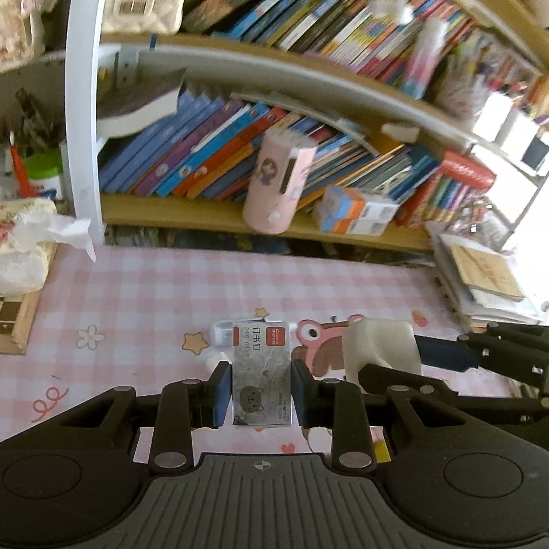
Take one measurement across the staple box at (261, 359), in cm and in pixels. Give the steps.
Physical size: about 5.1 cm
Endpoints: (261, 322), (261, 425)
Size in the image = 425 - 322 = 103 px
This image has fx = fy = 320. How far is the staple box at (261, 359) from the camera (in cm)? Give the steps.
Distance from the camera = focal length * physical size / size in the image = 320 * 5.1 / 103 = 15.8 cm
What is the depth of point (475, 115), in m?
0.379
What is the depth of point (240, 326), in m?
0.156
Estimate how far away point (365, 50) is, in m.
0.376
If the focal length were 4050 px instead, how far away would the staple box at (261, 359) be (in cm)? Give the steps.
Distance from the camera = focal length * physical size / size in the image = 4050 * 5.1 / 103 = 200.5 cm
